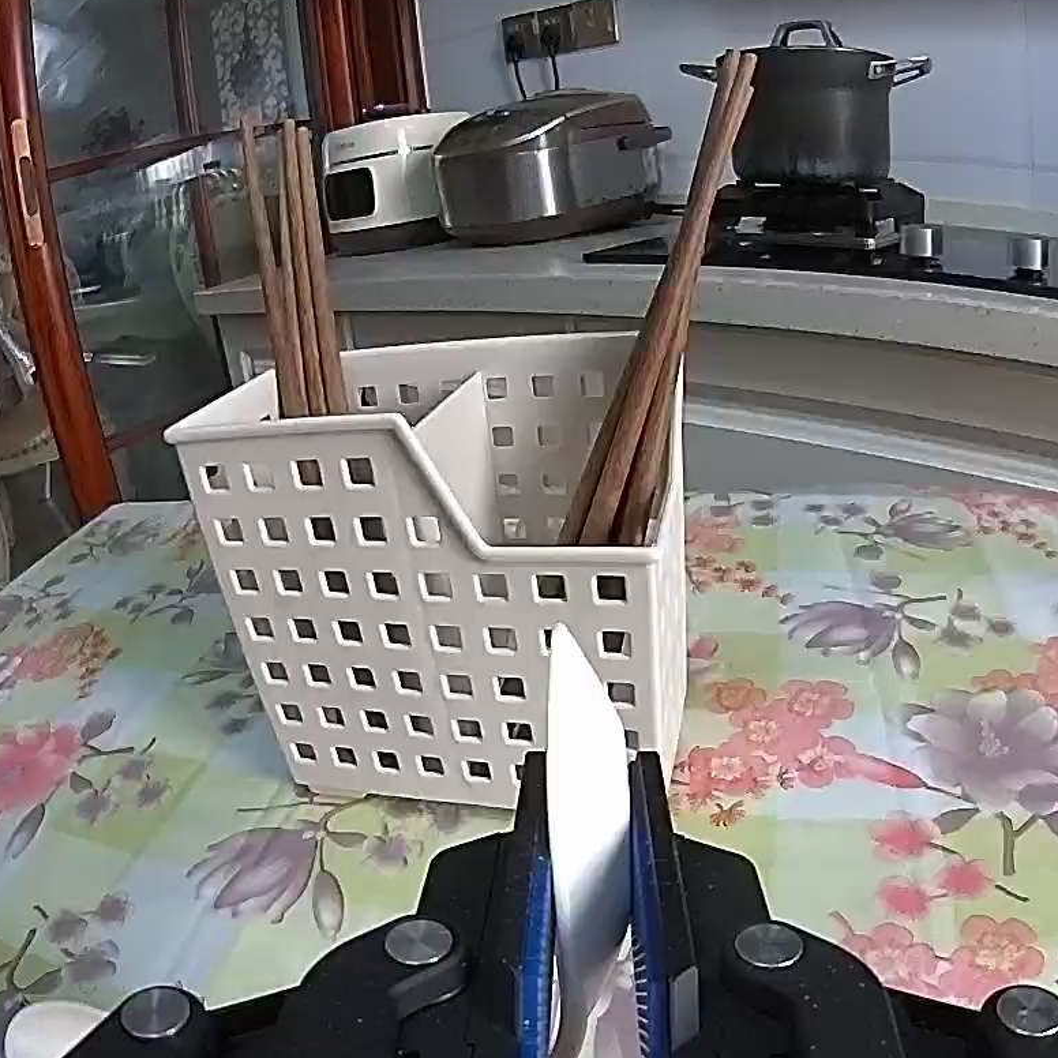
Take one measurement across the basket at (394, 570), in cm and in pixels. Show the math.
Real span ≈ 16.0 cm
Edge pixels: (414, 346), (455, 802)
Span in pixels = √((455 - 414)² + (802 - 346)²) = 458 px
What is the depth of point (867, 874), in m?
0.25
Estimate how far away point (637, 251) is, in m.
0.82
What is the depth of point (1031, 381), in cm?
56.3
